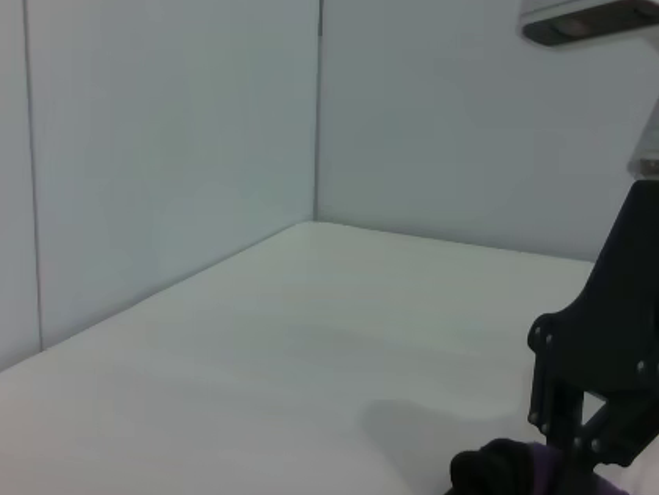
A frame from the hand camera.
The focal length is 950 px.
Query: Tell me the distance between the camera and the surface at 312,91. Report lengths in meters. Answer in JSON.
Result: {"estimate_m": 0.904}
Query: Would the surface at 478,28 be more than 0.4 m from the camera in this shot? Answer in JSON.
Result: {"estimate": true}
Query: Which one's nearer, the surface at 237,101 or the surface at 7,464? Answer in JSON.
Result: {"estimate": "surface at 7,464"}
Query: Is the surface at 439,113 or is the surface at 185,357 the farther one from the camera? Answer in JSON.
Result: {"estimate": "surface at 439,113"}
Query: From the camera's point of view, is the surface at 57,213 more than 0.32 m away? Answer in JSON.
Result: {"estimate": true}
Query: Distance, the surface at 478,28 to the surface at 7,464? Report lengths in meters. Answer in JSON.
Result: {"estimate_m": 0.553}
